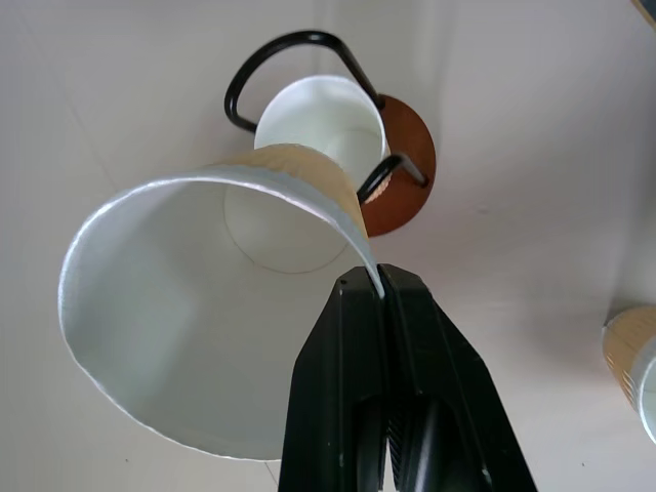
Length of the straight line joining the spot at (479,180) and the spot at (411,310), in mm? 234 millimetres.
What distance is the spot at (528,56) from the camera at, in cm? 26.3 centimetres.
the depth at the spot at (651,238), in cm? 25.6 centimetres.
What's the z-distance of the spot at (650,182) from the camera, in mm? 252 millimetres.
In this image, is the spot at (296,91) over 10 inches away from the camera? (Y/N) N.
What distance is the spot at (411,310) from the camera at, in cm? 7.1 centimetres.
